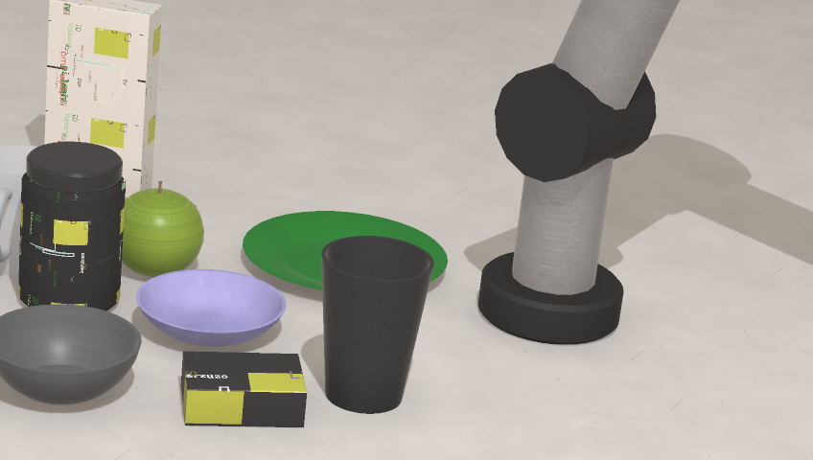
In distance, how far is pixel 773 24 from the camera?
8.533ft

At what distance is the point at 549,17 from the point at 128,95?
2.740ft

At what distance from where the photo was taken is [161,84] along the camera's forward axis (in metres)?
2.15

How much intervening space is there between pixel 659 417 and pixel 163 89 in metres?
0.78

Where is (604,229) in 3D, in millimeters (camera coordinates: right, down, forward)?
(183, 0, 1906)

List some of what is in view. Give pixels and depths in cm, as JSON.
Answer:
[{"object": "bowl", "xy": [210, 306], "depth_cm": 165.5}, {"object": "jar", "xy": [72, 226], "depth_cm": 158.2}]

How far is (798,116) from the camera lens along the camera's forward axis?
2.27 metres

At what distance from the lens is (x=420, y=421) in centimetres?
152.0

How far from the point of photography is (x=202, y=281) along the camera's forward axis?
5.459 ft

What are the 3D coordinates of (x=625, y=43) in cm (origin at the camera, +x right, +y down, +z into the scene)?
(16.7, -14.2, 157.2)

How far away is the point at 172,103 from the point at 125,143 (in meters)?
0.27

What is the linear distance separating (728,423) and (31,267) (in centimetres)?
55.1

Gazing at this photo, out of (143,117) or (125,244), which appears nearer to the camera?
(125,244)

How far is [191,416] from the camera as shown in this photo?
147.5 cm

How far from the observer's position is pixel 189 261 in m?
1.69

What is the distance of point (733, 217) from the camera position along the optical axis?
1968mm

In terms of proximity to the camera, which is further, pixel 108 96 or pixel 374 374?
pixel 108 96

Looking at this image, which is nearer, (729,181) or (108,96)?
(108,96)
